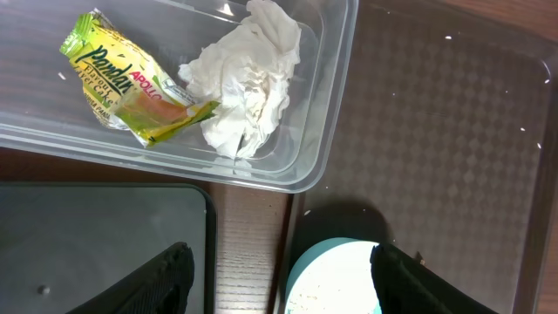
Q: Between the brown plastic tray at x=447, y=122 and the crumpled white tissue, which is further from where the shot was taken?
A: Depth comparison of the crumpled white tissue and the brown plastic tray at x=447, y=122: the farther is the brown plastic tray.
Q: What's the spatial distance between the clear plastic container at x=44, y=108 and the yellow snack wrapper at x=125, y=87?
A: The distance from the clear plastic container at x=44, y=108 to the yellow snack wrapper at x=125, y=87 is 6.8 centimeters.
